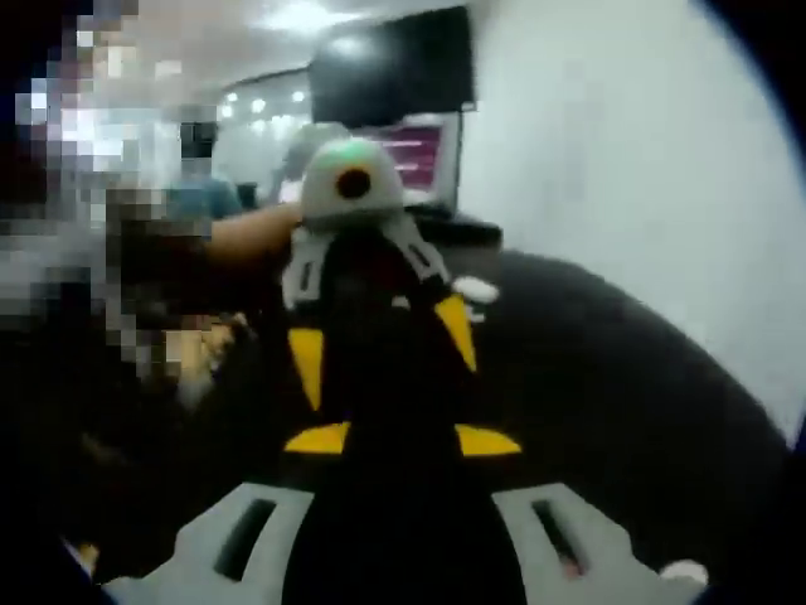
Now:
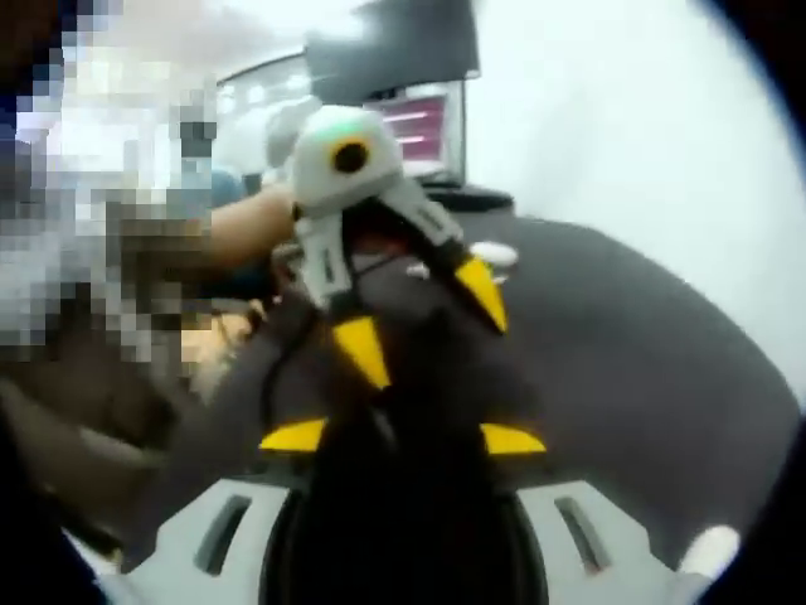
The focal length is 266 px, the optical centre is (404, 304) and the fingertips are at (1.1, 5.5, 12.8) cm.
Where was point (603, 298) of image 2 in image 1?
[577, 337]
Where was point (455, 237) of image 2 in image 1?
[439, 275]
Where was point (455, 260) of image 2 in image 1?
[436, 296]
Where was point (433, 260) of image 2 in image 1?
[416, 295]
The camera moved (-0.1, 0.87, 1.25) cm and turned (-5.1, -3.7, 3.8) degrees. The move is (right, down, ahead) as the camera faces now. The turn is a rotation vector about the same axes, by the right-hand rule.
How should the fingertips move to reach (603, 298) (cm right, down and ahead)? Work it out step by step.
Match in image 1: (577, 337)
Lens distortion: too large to triangulate
Depth by eye ≈ 24.7 cm
Right of the camera ≈ 23.2 cm
Down from the camera ≈ -0.7 cm
From the fingertips = (right, down, depth) - fingertips = (23.2, -0.7, 24.7) - (1.1, 5.5, 12.8) = (22.1, -6.2, 11.9) cm
Is that point where the fingertips would close? no
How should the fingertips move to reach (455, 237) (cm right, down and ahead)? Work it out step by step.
Match in image 1: (439, 275)
Lens distortion: too large to triangulate
Depth by eye ≈ 17.2 cm
Right of the camera ≈ 3.4 cm
Down from the camera ≈ -4.5 cm
From the fingertips = (right, down, depth) - fingertips = (3.4, -4.5, 17.2) - (1.1, 5.5, 12.8) = (2.3, -10.0, 4.4) cm
Is that point where the fingertips would close? no
